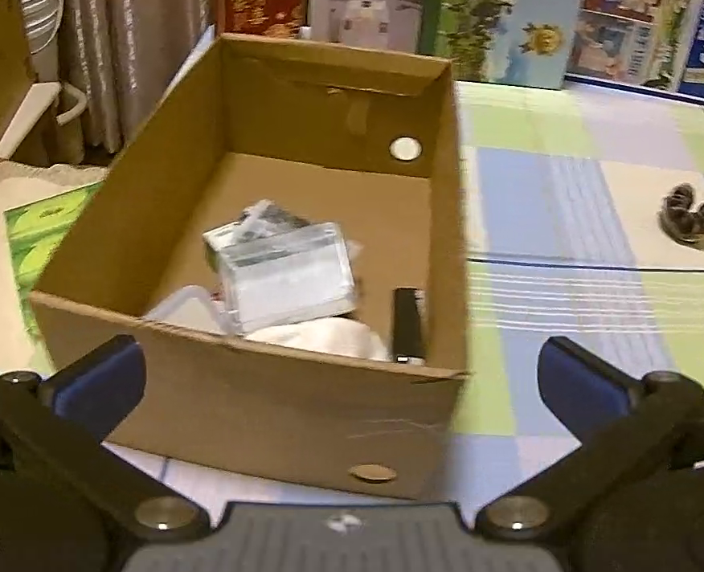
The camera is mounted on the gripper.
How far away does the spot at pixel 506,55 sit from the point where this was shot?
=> Estimated at 71.3 cm.
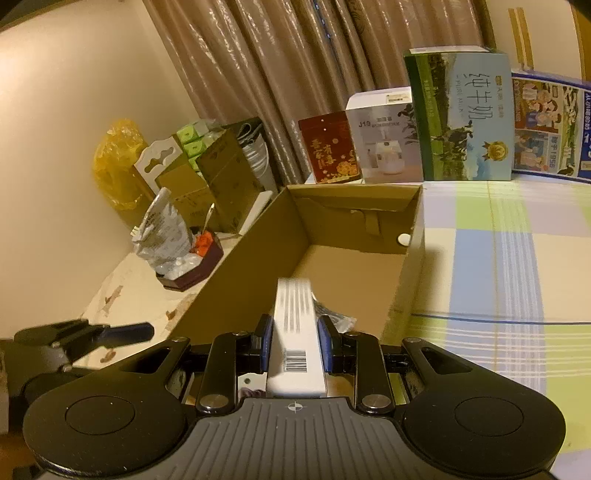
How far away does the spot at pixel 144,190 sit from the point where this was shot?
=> Estimated at 124.8 cm.
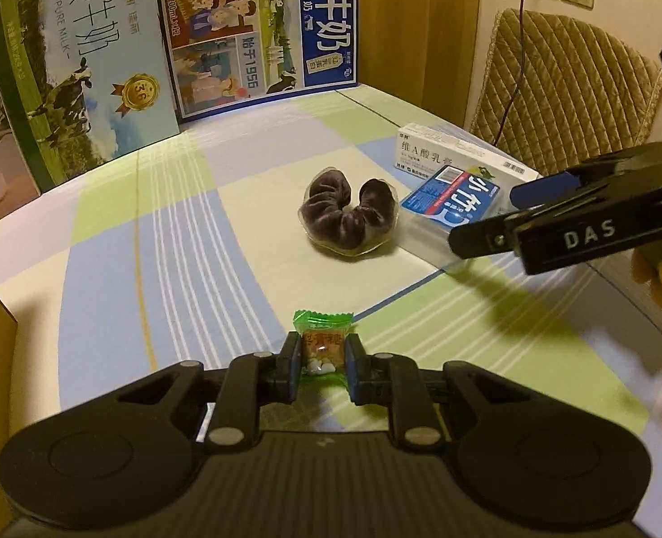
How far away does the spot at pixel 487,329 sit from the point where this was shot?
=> Estimated at 17.9 cm.
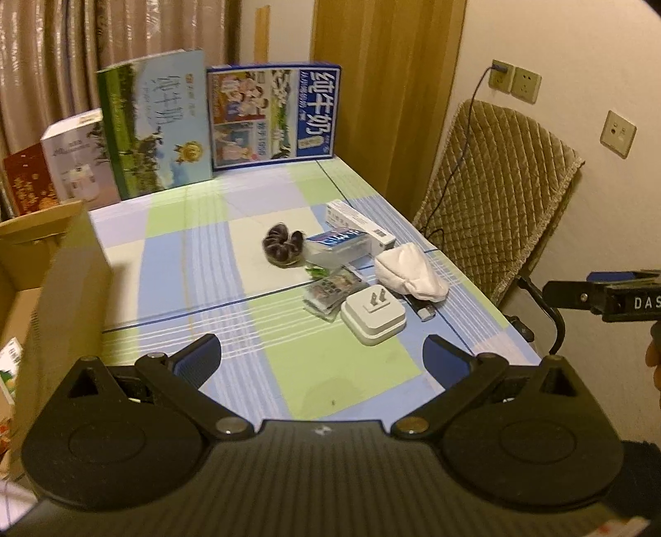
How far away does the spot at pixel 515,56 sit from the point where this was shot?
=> Estimated at 60.1 cm.
